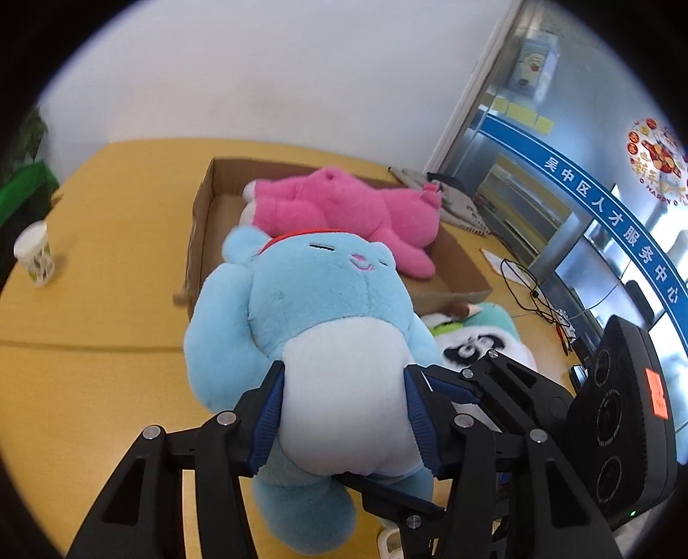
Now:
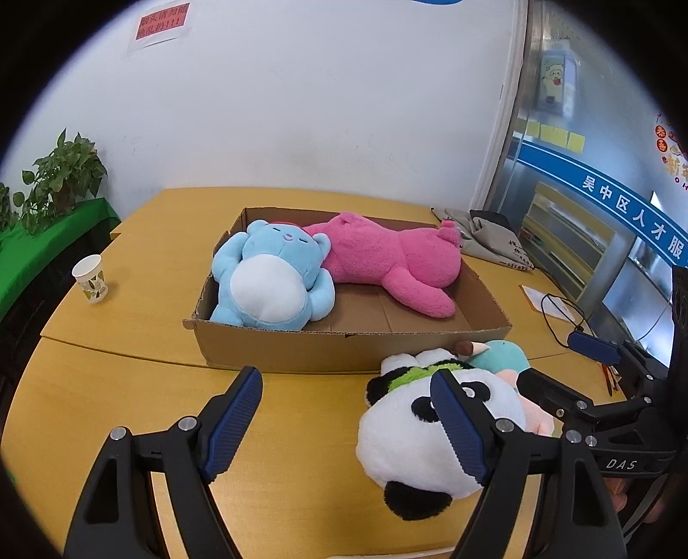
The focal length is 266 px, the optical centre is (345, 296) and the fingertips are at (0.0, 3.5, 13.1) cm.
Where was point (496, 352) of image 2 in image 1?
[488, 314]
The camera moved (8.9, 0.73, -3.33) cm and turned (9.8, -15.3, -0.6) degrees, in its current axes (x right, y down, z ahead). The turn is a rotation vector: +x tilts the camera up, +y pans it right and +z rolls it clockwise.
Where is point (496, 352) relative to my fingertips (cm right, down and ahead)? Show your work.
Match in image 1: (488, 314)
Lens distortion: noticeable, but triangulation still works here
Without the rotation = (488, 314) rotated by (-9.8, 15.3, 0.6) degrees = (605, 373)
Parallax in x = 605 - 496 = 109 px
Pixels from centre = 605 - 345 = 260 px
Depth = (focal length × move right - pixels from centre × move ahead) / parallax = (266 × 8.9 - 260 × (-3.33)) / 109 = (2367.4 - (-865.8)) / 109 = 3233.2 / 109 = 29.7 cm
Right of the camera ≈ 19.4 cm
Down from the camera ≈ 7.2 cm
From the fingertips = (right, down, depth) - fingertips = (19.4, 7.2, 29.7) - (0.0, 3.5, 13.1) = (19.4, 3.7, 16.6) cm
Would the fingertips close on that exact spot? no
